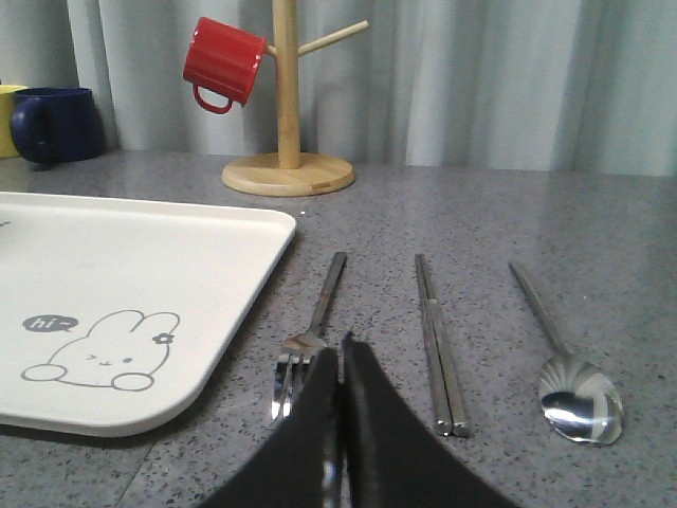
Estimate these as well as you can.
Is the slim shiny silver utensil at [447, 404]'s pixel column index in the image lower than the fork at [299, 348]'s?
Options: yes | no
no
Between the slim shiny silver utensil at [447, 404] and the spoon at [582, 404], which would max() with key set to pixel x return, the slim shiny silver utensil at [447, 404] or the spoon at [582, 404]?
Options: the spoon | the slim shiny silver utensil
the spoon
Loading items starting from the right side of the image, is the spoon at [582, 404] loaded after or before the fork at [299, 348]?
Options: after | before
before
